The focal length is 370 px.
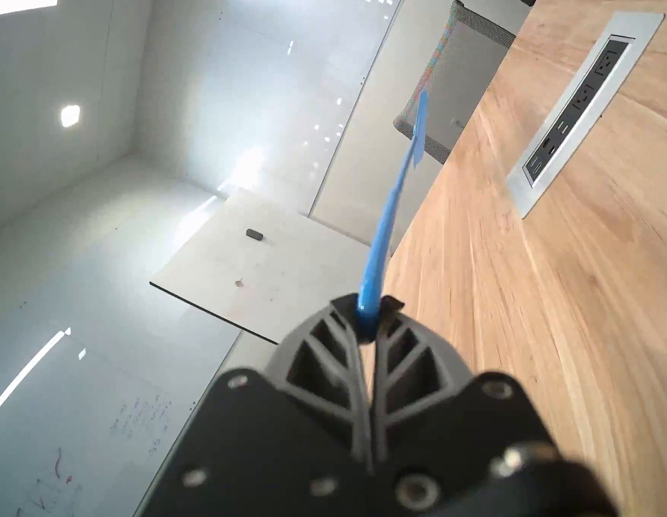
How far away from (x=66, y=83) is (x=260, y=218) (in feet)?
5.484

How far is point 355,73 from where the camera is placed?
8.193 feet

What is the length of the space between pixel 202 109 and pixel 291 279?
165.1 cm

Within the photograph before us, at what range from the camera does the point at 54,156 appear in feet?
8.325

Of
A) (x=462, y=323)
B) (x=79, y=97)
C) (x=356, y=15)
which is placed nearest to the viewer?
(x=462, y=323)

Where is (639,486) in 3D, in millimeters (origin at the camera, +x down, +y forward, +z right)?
(115, 147, 144)

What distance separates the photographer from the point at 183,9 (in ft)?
8.351

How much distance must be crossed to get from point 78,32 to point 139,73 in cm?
82.6

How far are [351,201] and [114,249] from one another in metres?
1.821

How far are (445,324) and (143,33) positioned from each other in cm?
333.5

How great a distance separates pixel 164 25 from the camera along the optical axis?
2655 mm

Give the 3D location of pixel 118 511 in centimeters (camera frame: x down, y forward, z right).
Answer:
(117.6, 158.4, -99.2)

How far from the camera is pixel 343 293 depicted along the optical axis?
2.684m

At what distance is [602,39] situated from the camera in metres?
0.343

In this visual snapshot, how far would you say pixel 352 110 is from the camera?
2.659 metres

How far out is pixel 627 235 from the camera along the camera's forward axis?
22.5 centimetres

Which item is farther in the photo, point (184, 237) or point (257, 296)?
point (184, 237)

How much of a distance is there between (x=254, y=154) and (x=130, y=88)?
120.3cm

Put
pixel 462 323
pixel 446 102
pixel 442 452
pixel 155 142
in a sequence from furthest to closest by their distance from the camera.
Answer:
pixel 155 142 → pixel 446 102 → pixel 462 323 → pixel 442 452

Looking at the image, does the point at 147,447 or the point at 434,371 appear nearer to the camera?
the point at 434,371

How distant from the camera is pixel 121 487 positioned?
1.663m

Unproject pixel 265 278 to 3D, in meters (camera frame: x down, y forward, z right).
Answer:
(0.135, 2.526, -0.462)

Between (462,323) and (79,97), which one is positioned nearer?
(462,323)
